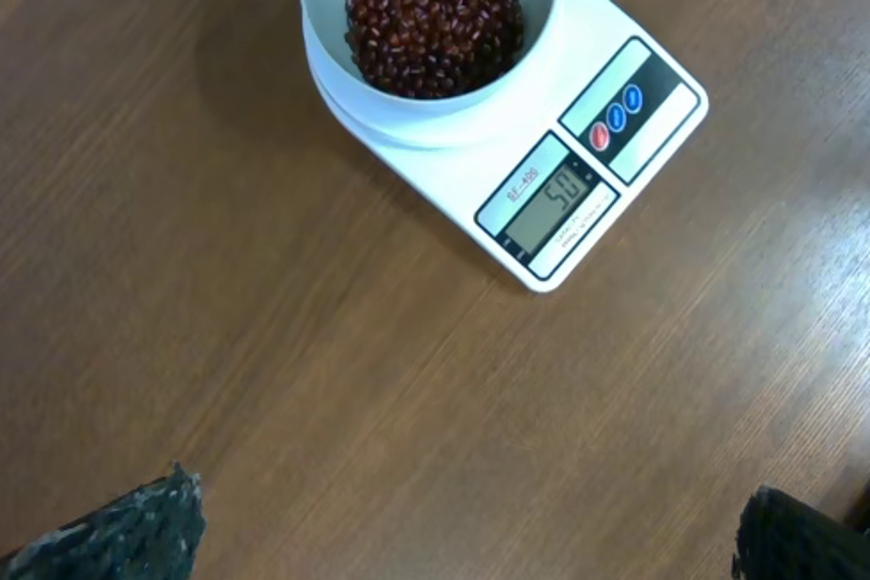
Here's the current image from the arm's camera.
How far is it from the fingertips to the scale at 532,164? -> About 26.1 cm from the scale.
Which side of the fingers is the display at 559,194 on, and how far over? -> For the display at 559,194: 4.5 cm to the right.
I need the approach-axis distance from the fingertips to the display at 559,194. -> 25.3 cm ahead.
